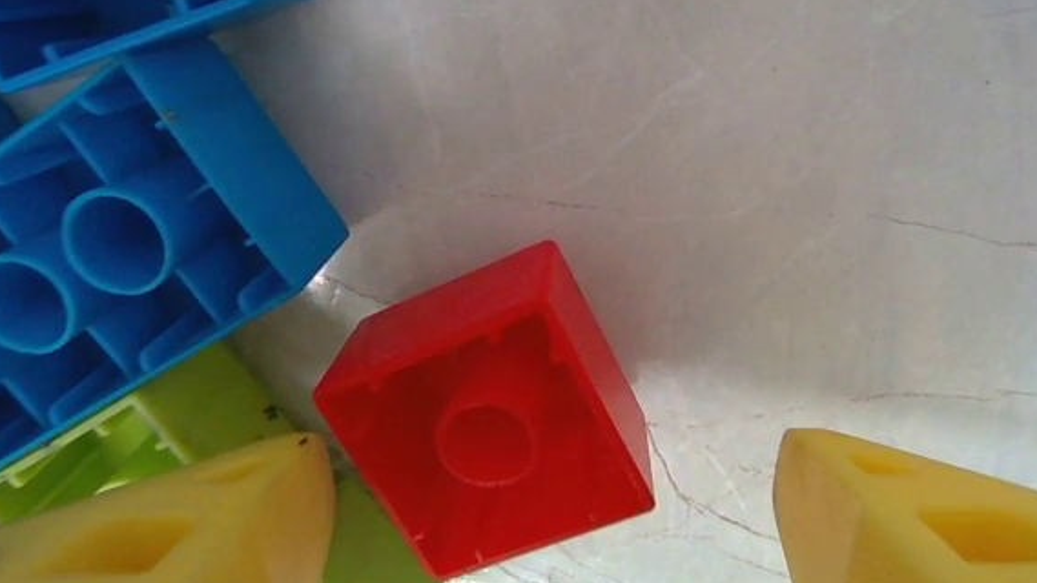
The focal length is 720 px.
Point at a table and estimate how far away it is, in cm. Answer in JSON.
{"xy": [786, 33], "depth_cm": 9.2}
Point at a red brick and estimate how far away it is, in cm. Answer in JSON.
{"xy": [485, 407], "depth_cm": 8.6}
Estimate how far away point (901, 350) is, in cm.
10.4
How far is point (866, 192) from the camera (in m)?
0.097
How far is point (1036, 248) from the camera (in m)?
0.098
